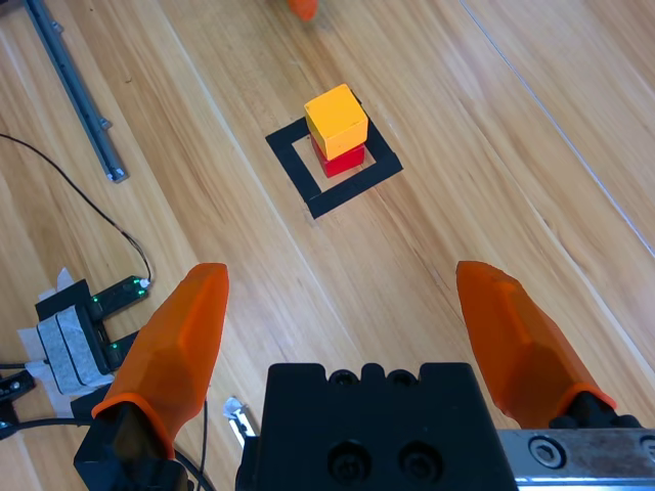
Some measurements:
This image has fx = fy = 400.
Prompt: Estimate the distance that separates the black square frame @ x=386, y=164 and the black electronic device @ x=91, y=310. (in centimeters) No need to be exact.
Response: around 32 cm

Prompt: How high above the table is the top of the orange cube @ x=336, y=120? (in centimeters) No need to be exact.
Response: around 8 cm

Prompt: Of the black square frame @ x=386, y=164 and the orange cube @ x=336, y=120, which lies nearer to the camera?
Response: the orange cube

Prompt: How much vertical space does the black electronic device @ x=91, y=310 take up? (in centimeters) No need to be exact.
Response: around 2 cm

